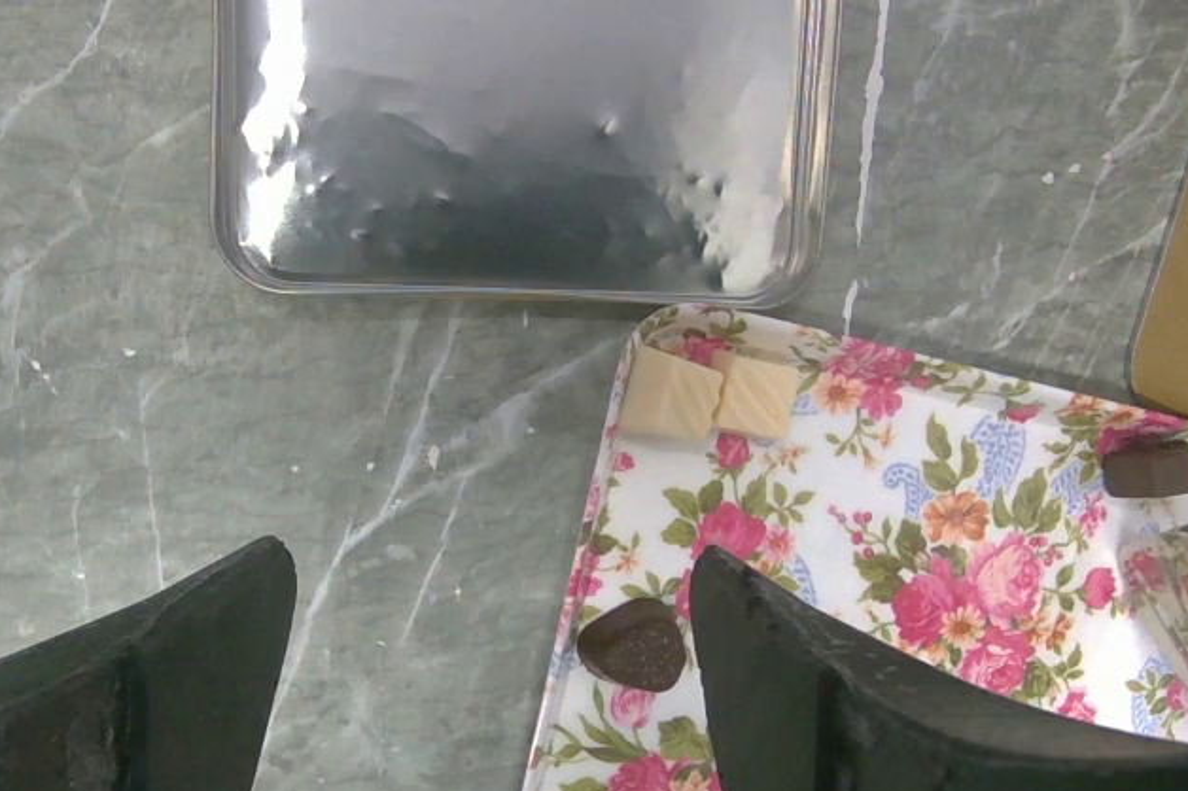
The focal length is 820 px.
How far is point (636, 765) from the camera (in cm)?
28.0
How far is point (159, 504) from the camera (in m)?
0.249
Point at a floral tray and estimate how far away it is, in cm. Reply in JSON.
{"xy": [922, 509], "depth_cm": 28.5}
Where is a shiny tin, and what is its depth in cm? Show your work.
Pixel: (475, 146)
Endpoints: (214, 153), (825, 153)
Span in pixels = 825 - 214 = 611 px
Real span ≈ 19.2 cm
Distance from the camera = focal length · real span / span in pixels = 820 · 19.2 / 611 = 25.8 cm
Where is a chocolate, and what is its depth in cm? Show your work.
Pixel: (632, 648)
Endpoints: (617, 609), (646, 689)
Span in pixels = √((646 - 617)² + (689 - 609)²) = 85 px
Real span ≈ 2.7 cm
Distance from the camera = focal length · real span / span in pixels = 820 · 2.7 / 85 = 26.0 cm
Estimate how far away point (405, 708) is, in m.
0.269
